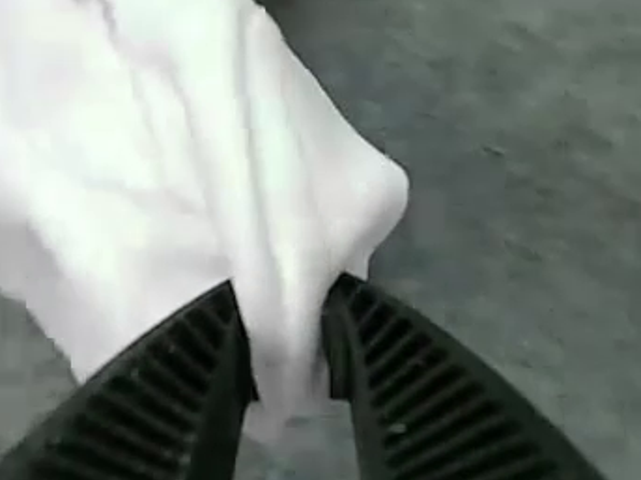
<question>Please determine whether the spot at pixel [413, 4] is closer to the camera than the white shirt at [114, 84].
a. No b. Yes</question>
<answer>a. No</answer>
